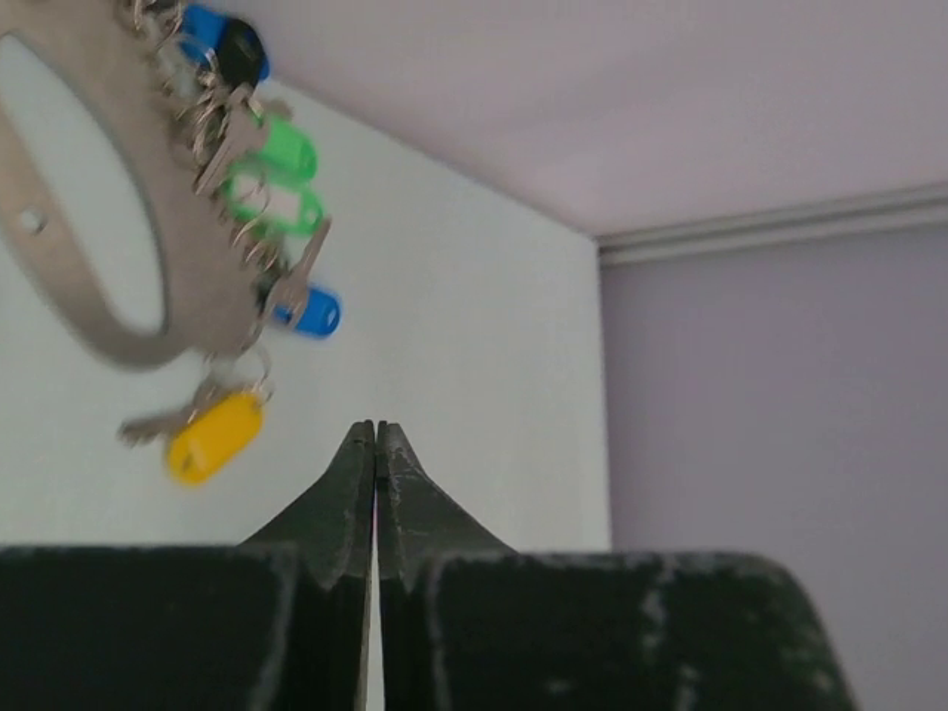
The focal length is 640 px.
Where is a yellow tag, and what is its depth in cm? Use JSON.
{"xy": [214, 437], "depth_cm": 23.8}
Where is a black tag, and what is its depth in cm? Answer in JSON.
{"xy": [240, 51], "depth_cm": 25.1}
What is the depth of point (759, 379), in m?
0.62
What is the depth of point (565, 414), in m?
0.56
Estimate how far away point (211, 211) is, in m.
0.24
